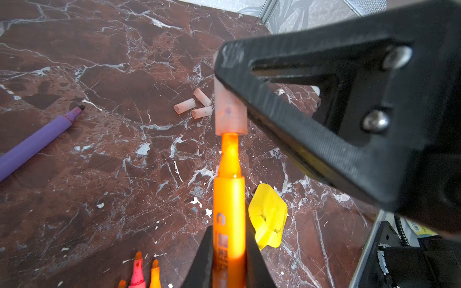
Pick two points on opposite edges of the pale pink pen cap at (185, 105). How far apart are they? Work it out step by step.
Real size ~ 3.9 cm
Edges: (175, 110), (195, 101)
Apparent size = sqrt((195 - 175)**2 + (110 - 101)**2) = 22 px
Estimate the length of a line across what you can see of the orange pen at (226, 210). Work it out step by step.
Real size ~ 1.3 cm
Edges: (213, 210), (245, 210)
Apparent size = 245 - 213 = 32 px
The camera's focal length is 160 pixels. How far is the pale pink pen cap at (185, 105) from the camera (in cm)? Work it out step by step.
Depth = focal length * real size / apparent size = 160 * 3.9 / 22 = 28.4 cm
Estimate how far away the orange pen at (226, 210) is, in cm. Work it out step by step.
Depth = focal length * real size / apparent size = 160 * 1.3 / 32 = 6.5 cm
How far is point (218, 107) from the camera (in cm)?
7.5
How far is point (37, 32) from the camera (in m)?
0.24
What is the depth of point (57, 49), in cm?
24.0
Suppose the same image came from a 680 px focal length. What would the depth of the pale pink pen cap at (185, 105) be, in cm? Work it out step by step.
Depth = focal length * real size / apparent size = 680 * 3.9 / 22 = 120.5 cm
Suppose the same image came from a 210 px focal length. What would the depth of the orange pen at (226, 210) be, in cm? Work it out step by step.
Depth = focal length * real size / apparent size = 210 * 1.3 / 32 = 8.5 cm
